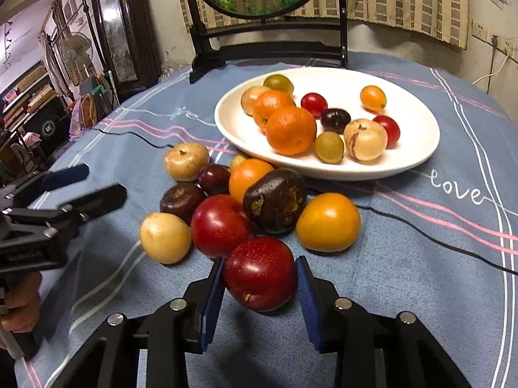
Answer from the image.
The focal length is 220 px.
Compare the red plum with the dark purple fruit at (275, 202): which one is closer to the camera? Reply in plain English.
Going with the red plum.
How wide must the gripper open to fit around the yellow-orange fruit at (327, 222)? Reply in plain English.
I'd put it at 1.6 in.
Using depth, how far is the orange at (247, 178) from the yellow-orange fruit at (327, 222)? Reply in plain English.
2.5 in
